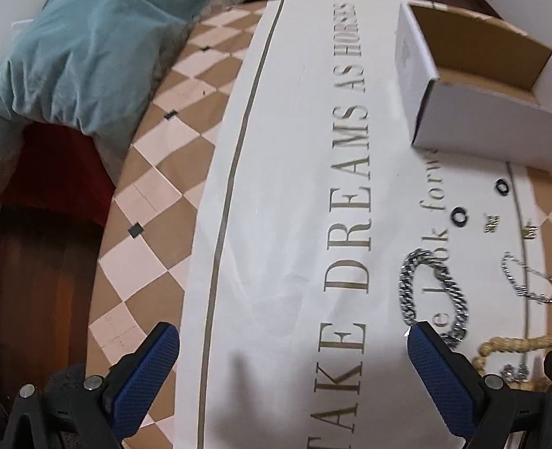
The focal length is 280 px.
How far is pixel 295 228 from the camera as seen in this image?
0.594ft

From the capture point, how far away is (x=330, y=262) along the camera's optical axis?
0.168 m

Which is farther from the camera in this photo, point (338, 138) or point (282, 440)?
point (338, 138)

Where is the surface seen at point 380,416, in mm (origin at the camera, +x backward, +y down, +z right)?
(-128, 116, 62)

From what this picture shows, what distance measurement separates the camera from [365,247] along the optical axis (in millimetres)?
167

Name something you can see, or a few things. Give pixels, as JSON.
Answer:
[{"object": "blue blanket", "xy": [89, 50]}]

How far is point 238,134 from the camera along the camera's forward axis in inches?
8.66

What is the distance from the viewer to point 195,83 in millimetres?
261

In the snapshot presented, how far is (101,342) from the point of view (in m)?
0.183

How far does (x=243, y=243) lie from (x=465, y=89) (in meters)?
0.175

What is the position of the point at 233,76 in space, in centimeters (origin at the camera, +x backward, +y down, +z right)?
(-25.2, -15.2, -4.5)

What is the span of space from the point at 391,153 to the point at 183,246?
0.168 metres

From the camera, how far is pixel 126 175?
23.5 centimetres

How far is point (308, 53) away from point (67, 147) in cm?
33.9

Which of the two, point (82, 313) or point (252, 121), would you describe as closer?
point (252, 121)

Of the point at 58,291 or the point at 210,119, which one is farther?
the point at 58,291

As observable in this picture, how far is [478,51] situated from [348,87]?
0.148 m

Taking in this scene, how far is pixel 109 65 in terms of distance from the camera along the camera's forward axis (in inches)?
8.33
